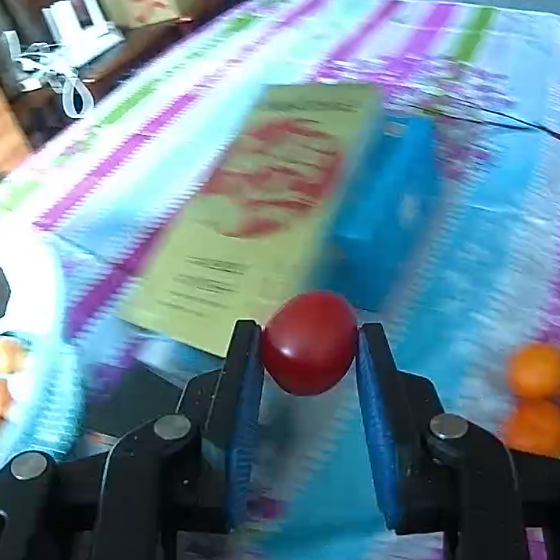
Which half of the photo should I crop off to remove the part of the blue box at x=389, y=200, left or right?
A. right
B. left
Answer: A. right
One statement says the blue box at x=389, y=200 is right of the image centre; another says it is left. Which should be accepted, the second or the first?
A. the first
B. the second
Answer: A. the first
